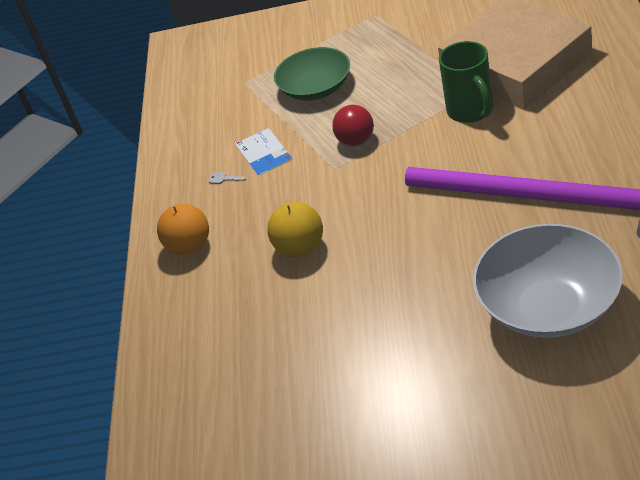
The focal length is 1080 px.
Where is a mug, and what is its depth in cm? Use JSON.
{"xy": [467, 83], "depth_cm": 142.1}
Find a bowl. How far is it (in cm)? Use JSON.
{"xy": [547, 279], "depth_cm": 123.5}
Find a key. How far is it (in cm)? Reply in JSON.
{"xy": [222, 178], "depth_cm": 148.3}
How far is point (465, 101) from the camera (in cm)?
144.2
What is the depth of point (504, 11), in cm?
155.2
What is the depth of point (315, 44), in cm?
167.5
